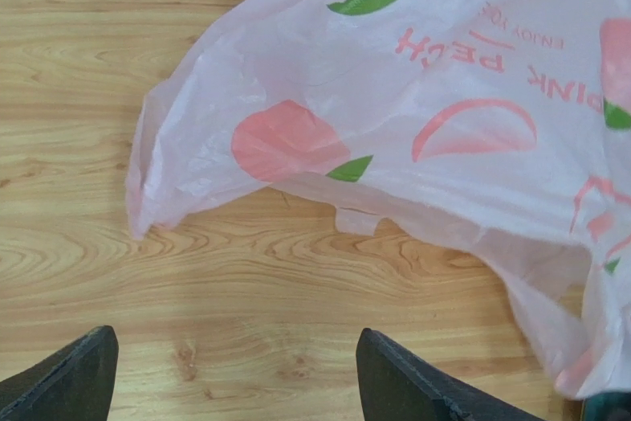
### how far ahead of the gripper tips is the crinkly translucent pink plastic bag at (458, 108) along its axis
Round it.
8 inches from the fingertips.

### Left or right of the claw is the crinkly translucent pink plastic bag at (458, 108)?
Right.

